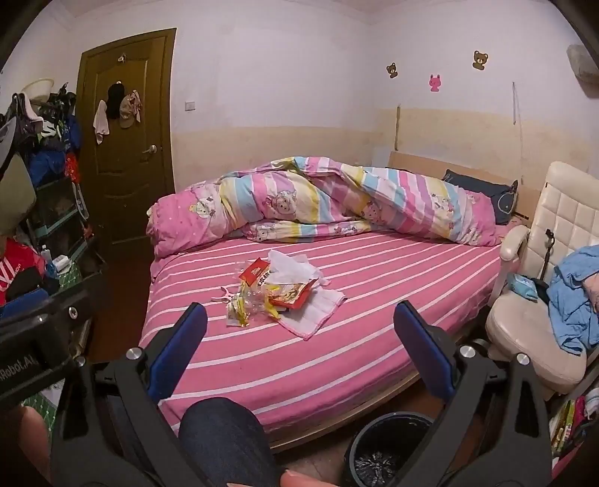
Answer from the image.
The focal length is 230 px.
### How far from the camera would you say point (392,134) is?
approx. 2.115 meters

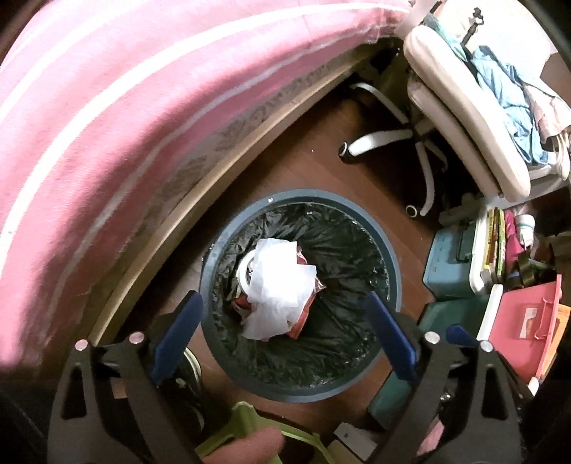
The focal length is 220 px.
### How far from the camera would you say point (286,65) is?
approx. 0.203 meters

